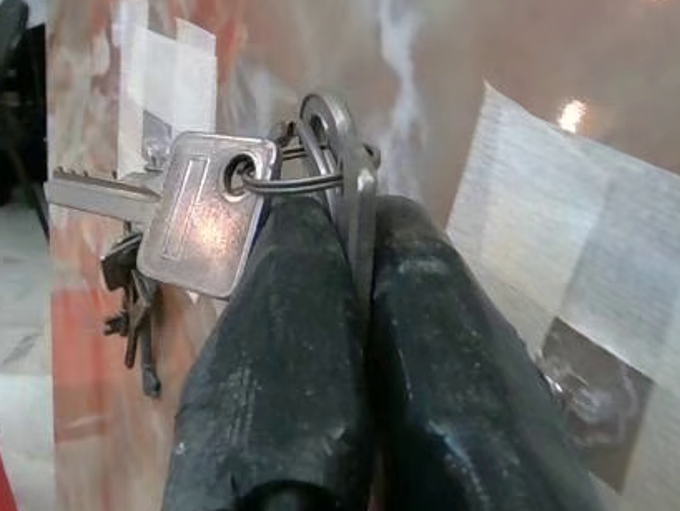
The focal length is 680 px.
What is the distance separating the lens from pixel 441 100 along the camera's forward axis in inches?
6.03

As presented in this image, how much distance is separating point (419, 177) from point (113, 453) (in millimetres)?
306

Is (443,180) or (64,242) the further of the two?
(64,242)

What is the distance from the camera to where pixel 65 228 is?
0.470 metres

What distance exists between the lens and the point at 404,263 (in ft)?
0.247

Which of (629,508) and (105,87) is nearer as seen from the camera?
(629,508)

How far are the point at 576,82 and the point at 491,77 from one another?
2.1 cm

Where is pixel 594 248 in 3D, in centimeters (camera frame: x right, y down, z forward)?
(4.7, -0.1, 12.5)

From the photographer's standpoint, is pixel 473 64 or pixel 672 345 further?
pixel 473 64

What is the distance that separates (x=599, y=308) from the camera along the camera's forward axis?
0.124m

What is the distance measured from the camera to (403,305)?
69mm

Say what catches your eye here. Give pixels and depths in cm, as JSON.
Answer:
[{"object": "silver key", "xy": [198, 212], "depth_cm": 10.8}]

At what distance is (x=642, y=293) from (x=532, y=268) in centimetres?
2.4

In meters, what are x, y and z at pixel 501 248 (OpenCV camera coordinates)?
(0.034, -0.002, 0.143)

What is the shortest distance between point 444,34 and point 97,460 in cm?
38.0

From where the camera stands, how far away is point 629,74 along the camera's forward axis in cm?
11.4

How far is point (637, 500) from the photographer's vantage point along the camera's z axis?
0.121 metres

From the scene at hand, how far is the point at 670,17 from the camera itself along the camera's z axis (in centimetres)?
10.6
